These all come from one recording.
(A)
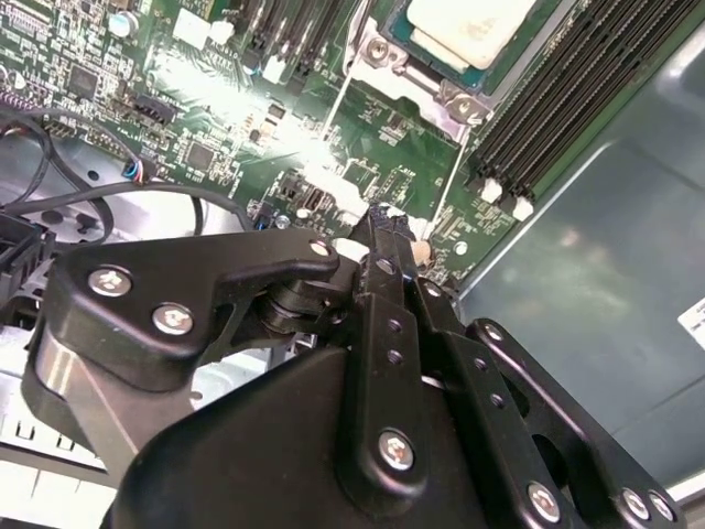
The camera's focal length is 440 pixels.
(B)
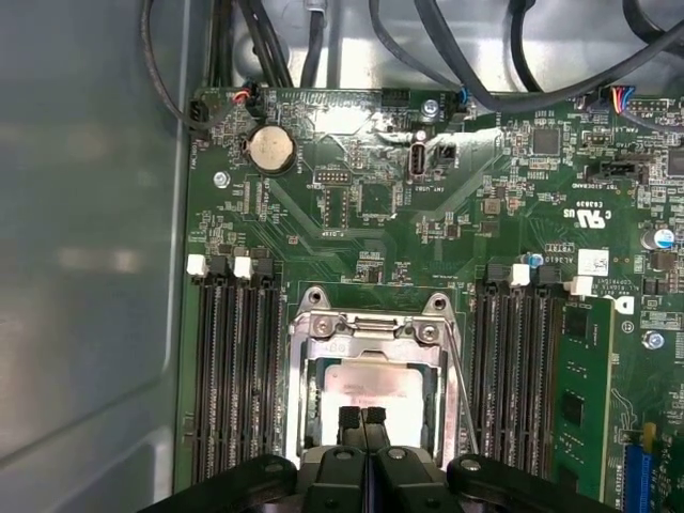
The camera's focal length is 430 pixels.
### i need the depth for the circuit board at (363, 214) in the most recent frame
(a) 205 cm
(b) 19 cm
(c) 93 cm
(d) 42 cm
b

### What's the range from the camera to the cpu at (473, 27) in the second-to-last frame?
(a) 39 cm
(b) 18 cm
b

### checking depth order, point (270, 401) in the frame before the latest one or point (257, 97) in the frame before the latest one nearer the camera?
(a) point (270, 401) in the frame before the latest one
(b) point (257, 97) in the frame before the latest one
a

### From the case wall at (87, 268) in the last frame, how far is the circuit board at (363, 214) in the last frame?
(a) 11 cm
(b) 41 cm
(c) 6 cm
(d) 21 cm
a

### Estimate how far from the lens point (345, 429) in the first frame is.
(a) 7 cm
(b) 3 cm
a

